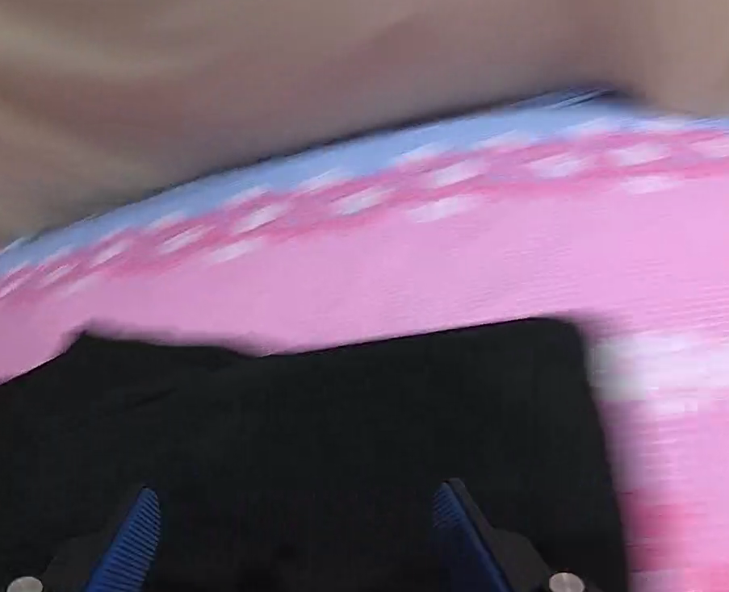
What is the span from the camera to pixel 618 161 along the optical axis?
46.6 cm

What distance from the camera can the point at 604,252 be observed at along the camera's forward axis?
36.6 cm

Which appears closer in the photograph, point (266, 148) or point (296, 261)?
point (296, 261)

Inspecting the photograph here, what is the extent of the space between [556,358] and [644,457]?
7.4cm

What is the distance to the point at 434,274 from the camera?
1.260ft

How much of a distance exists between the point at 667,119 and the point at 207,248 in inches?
22.62

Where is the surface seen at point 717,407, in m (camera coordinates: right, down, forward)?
(0.214, 0.057, 0.236)

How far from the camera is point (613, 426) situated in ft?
0.806

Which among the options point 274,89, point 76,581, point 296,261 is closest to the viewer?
point 76,581

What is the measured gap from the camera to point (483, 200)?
0.455m

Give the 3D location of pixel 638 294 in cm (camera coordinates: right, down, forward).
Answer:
(20.0, -0.7, 32.3)

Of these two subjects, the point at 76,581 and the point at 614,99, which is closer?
the point at 76,581

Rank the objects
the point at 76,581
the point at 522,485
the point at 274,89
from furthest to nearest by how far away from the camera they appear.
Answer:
the point at 274,89, the point at 522,485, the point at 76,581

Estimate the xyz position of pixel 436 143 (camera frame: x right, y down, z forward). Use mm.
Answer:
(87, -180, 565)

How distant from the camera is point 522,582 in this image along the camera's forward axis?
0.074 metres

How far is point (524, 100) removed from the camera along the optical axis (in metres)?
0.579

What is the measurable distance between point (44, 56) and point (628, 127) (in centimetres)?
69.8

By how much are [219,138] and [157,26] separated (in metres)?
0.175

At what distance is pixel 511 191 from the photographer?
0.457 meters

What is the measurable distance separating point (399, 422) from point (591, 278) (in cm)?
20.0

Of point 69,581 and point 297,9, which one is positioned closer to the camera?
point 69,581

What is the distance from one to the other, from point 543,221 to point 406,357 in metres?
0.216

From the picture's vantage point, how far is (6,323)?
0.509 meters
